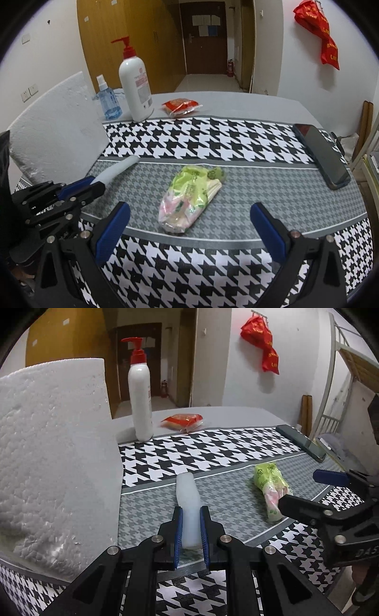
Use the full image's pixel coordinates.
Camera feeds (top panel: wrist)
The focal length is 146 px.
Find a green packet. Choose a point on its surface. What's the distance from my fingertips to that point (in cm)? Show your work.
Where the fingertips would meet: at (190, 201), depth ~ 12.9 cm
Green packet: at (189, 197), depth ~ 14.0 cm
Forward = object depth - fingertip depth = 14.0 - 12.9 = 1.1 cm
Right of the fingertips ~ -0.1 cm
Down from the fingertips ~ -0.1 cm
Total distance = sqrt(forward**2 + right**2 + down**2) = sqrt(1.1**2 + (-0.1)**2 + (-0.1)**2) = 1.1 cm
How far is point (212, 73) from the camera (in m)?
3.165
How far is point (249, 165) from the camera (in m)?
0.198
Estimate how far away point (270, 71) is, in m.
1.006
